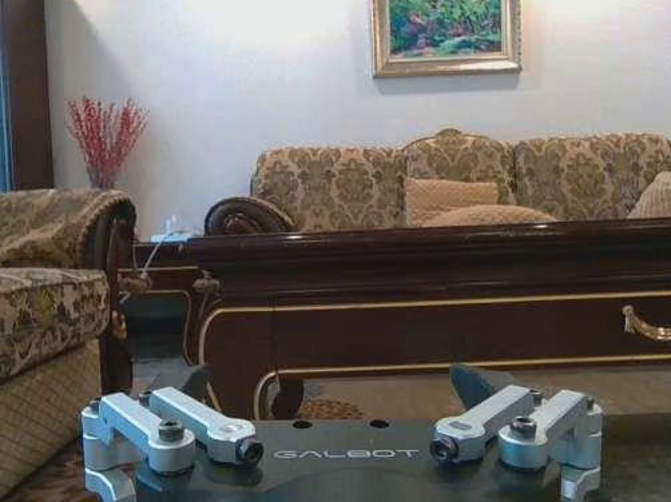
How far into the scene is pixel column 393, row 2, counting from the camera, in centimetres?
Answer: 289.4 centimetres
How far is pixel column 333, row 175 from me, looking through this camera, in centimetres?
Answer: 259.8 centimetres
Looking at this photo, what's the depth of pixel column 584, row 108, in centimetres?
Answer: 293.9 centimetres
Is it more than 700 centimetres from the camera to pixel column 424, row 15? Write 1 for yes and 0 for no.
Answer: 0
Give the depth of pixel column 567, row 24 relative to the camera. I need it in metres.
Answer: 2.934 metres
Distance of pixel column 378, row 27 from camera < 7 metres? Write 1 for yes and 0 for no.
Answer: 1
